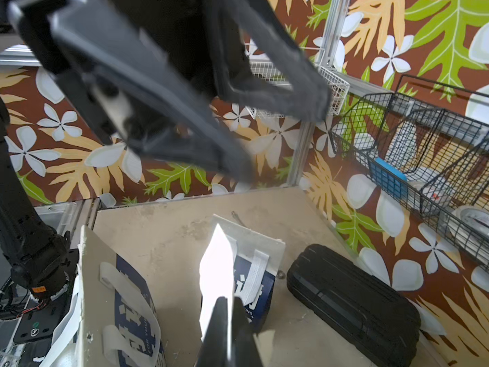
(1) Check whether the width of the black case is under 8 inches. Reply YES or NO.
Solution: YES.
